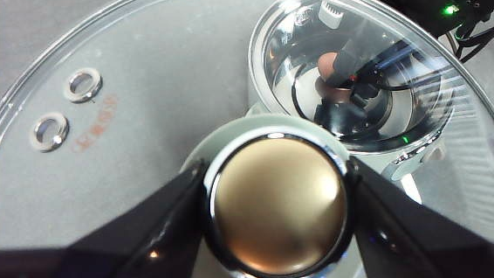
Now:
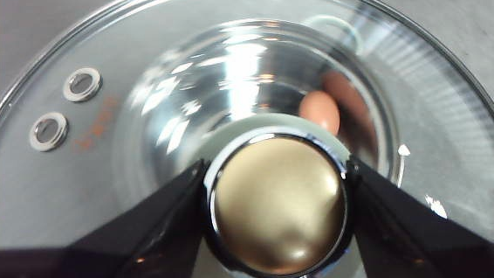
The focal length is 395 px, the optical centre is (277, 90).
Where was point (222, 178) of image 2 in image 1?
moved
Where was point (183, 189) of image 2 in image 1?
on the gripper
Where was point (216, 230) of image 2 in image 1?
moved
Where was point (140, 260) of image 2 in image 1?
on the gripper
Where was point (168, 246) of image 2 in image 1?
on the gripper
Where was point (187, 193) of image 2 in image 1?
on the gripper
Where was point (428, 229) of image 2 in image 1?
on the gripper
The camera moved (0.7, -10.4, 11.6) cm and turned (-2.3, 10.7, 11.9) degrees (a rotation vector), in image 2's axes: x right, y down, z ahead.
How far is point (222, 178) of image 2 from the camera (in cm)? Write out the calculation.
Match in image 1: it moved, so can't triangulate
Estimated depth ≈ 10.9 cm
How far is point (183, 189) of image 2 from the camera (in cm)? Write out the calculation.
Match in image 1: it moves with the camera, so can't triangulate
Estimated depth ≈ 10.5 cm
